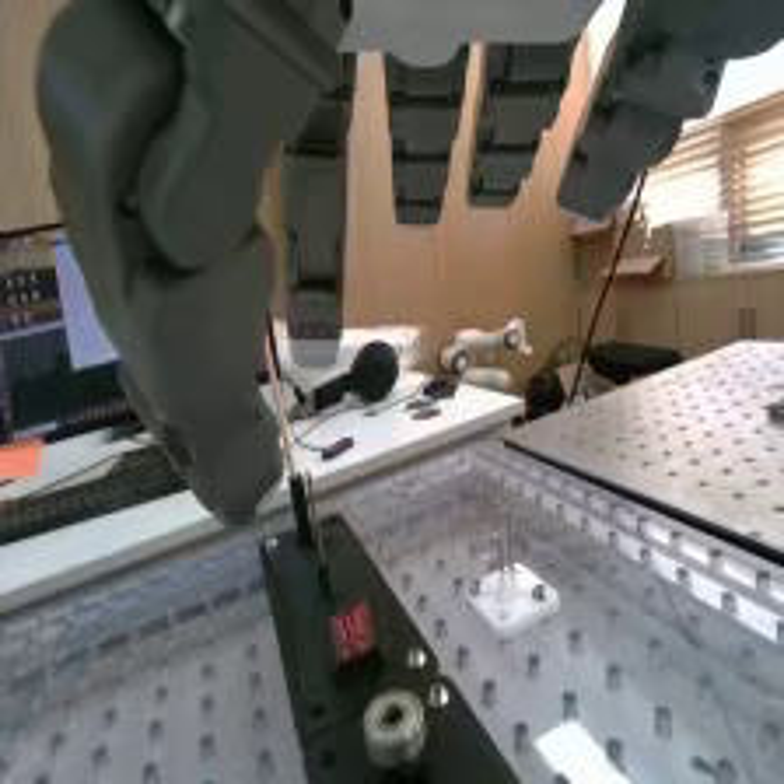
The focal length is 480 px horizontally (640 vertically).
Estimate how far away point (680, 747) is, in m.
0.173
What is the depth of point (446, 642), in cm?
24.8
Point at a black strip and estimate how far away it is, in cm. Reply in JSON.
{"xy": [764, 551], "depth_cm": 26.3}
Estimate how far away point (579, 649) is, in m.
0.225
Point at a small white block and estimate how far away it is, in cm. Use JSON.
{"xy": [512, 600], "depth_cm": 25.4}
